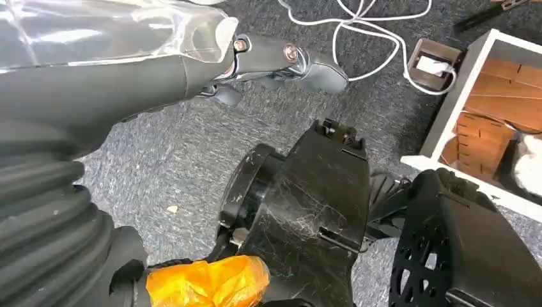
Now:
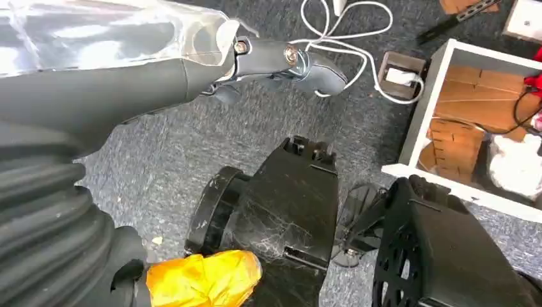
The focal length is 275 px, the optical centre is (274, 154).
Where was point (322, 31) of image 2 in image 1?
[355, 11]
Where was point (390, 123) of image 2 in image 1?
[415, 113]
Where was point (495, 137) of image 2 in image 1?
[525, 137]
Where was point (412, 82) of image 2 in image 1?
[444, 73]
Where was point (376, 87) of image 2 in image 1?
[404, 75]
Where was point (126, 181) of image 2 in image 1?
[145, 149]
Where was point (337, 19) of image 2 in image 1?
[371, 0]
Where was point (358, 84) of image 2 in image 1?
[386, 70]
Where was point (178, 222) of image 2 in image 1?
[193, 194]
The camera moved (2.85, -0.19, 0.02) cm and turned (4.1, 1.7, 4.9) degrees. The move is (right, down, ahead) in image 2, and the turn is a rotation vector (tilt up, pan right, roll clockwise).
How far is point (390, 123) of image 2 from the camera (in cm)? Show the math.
In image 1: (415, 113)
Lens distortion: small
Without the rotation = (415, 113) rotated by (-4.1, -1.7, -4.9) degrees = (401, 122)
Disparity in x = 401 − 390 = 11 px
Pixels from centre = 401 − 274 = 127 px
Depth = (focal length × move right − pixels from centre × move ahead) ÷ disparity = (275 × 2.85 − 127 × 0.02) ÷ 11 = (783.75 − 2.54) ÷ 11 = 781.21 ÷ 11 = 71.0 cm
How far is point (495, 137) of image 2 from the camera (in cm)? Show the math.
In image 1: (525, 137)
Lens distortion: small
Without the rotation = (525, 137) rotated by (-4.1, -1.7, -4.9) degrees = (508, 136)
Disparity in x = 508 − 495 = 13 px
Pixels from centre = 508 − 274 = 234 px
Depth = (focal length × move right − pixels from centre × move ahead) ÷ disparity = (275 × 2.85 − 234 × 0.02) ÷ 13 = (783.75 − 4.68) ÷ 13 = 779.07 ÷ 13 = 59.9 cm
